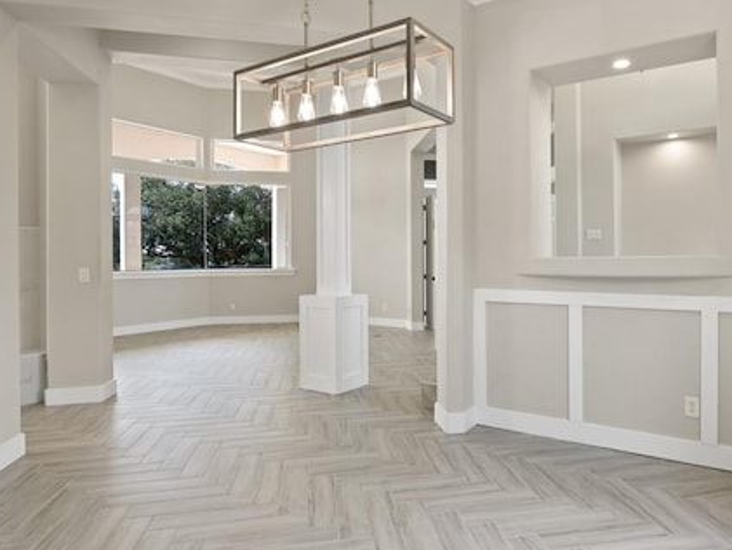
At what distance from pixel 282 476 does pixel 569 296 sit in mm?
2005

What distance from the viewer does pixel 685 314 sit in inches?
117

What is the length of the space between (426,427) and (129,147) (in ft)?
21.9

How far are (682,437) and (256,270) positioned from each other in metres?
7.52

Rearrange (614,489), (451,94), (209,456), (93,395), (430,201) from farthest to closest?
(430,201) > (93,395) > (209,456) > (614,489) > (451,94)

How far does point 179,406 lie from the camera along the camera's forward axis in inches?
179

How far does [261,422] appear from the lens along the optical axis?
4.06 m

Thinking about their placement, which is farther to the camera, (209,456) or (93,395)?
(93,395)

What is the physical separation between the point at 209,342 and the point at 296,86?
586cm

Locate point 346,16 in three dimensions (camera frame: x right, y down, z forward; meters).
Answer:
(-0.11, -1.67, 3.56)

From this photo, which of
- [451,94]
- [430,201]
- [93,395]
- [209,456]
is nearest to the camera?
[451,94]

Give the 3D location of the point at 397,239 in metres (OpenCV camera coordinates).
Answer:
(0.53, -0.58, 8.84)

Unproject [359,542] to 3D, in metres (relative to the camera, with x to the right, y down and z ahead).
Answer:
(-0.02, 1.10, 2.34)

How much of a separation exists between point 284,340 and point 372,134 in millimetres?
5668

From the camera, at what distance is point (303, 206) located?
9.59m

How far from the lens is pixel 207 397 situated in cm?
476

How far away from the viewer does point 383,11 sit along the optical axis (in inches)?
140

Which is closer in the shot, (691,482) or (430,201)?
(691,482)

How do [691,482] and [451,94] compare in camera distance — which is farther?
[691,482]

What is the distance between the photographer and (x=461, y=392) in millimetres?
3733

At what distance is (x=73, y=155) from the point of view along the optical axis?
4.81 metres

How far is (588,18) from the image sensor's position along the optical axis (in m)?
3.26

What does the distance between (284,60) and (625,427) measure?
2794 mm
